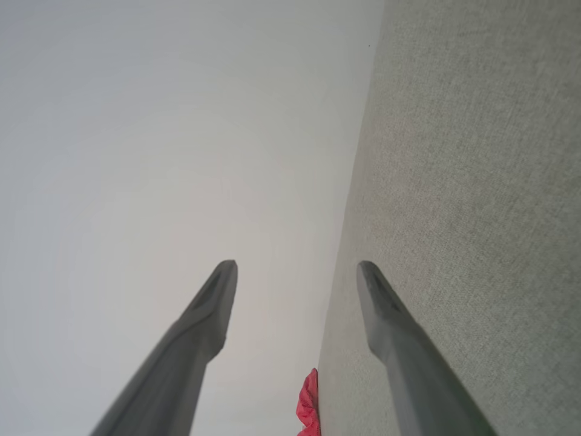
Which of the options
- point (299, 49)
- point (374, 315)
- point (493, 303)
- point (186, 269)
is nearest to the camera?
point (374, 315)

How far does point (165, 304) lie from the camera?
687 millimetres

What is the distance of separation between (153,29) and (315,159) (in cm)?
33.5

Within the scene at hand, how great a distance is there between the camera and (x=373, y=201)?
31.1 centimetres

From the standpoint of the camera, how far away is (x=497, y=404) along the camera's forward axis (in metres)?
0.137

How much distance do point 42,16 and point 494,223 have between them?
661 millimetres

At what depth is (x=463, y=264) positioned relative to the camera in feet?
0.544

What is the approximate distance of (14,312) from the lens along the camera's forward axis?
63.5 cm

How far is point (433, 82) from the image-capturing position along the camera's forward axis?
20.7 centimetres

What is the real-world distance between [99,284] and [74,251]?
88 millimetres

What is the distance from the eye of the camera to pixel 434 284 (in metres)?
0.192

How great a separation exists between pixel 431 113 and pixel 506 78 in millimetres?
64

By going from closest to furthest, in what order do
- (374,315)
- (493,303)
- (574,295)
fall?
(374,315)
(574,295)
(493,303)

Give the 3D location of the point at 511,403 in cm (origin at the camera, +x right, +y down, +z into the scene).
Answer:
(10.4, 8.7, 13.0)

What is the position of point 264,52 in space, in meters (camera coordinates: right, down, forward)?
(-0.041, -0.272, 0.513)

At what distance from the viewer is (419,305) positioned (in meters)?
0.207

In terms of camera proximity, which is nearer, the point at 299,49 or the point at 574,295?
the point at 574,295

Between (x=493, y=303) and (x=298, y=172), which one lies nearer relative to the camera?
(x=493, y=303)

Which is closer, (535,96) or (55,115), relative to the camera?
(535,96)

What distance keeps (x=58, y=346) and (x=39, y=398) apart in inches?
7.36

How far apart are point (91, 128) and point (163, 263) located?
0.287 meters

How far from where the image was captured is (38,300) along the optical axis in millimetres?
639

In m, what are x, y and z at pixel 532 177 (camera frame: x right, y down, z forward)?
(0.106, -0.018, 0.128)
